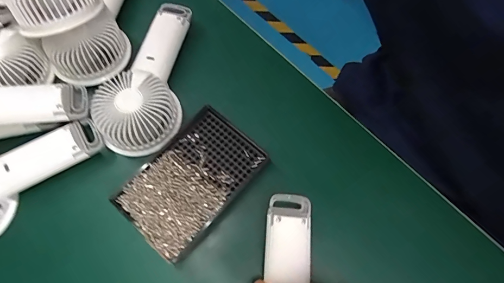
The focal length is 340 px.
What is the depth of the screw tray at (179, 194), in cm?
33.5
